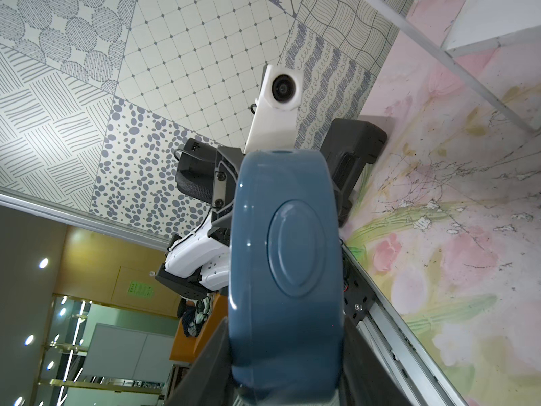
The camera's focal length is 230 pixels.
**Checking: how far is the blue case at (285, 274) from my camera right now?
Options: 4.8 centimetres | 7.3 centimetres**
7.3 centimetres

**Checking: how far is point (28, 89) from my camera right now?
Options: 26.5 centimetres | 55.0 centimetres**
55.0 centimetres

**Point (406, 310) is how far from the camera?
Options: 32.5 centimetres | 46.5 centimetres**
32.5 centimetres

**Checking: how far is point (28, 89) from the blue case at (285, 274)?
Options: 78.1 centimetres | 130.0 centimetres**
78.1 centimetres

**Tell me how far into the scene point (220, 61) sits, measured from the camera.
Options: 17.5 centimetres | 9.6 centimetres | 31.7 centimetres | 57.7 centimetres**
57.7 centimetres

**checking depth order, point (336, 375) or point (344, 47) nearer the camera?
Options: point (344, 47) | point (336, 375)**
point (336, 375)

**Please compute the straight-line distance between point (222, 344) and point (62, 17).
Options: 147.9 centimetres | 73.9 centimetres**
73.9 centimetres

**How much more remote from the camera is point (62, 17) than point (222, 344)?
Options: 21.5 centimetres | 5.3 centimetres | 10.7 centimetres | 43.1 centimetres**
43.1 centimetres

